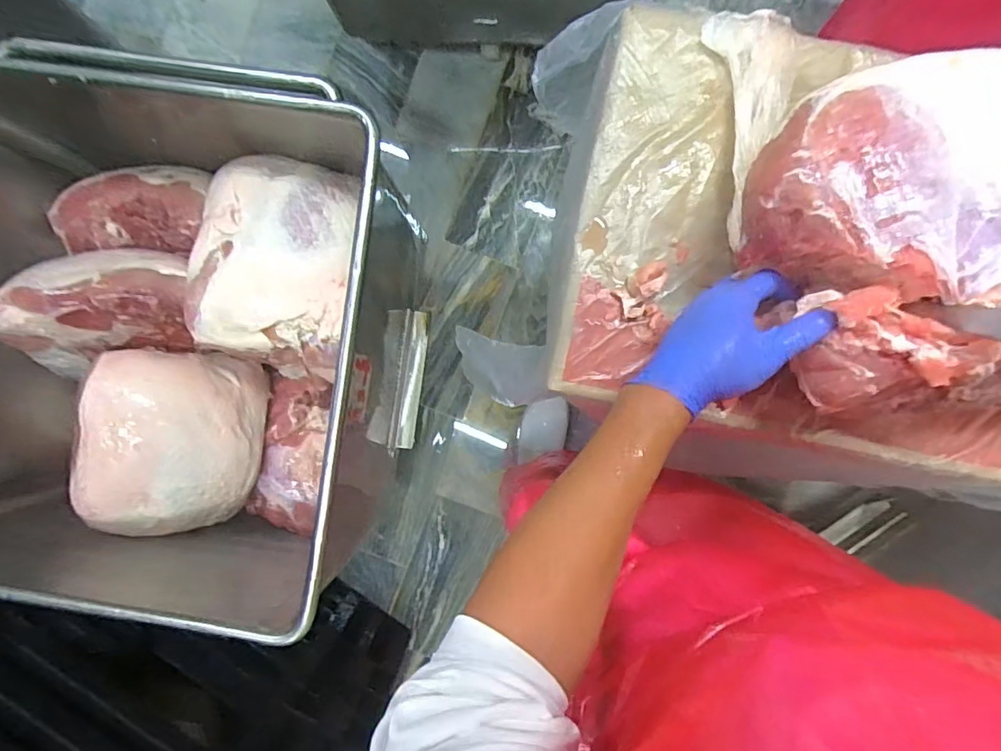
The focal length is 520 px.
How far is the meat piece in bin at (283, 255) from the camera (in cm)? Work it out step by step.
Opposite edges: (286, 157), (256, 360)
True size ≈ 29.4 cm
Size in the image = √((286 - 256)² + (360 - 157)²) = 205 px
Distance = focal length × true size / size in the image = 520 × 29.4 / 205 = 74.6 cm
